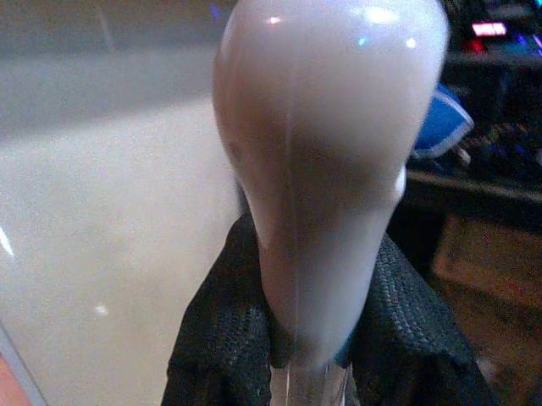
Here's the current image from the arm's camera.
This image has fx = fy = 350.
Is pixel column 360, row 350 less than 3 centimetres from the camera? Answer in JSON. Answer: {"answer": false}
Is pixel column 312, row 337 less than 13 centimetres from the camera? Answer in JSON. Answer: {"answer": true}
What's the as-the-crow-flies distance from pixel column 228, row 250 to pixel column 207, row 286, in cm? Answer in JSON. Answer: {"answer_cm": 0.9}
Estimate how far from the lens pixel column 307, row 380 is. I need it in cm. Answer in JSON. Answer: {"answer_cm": 7.0}
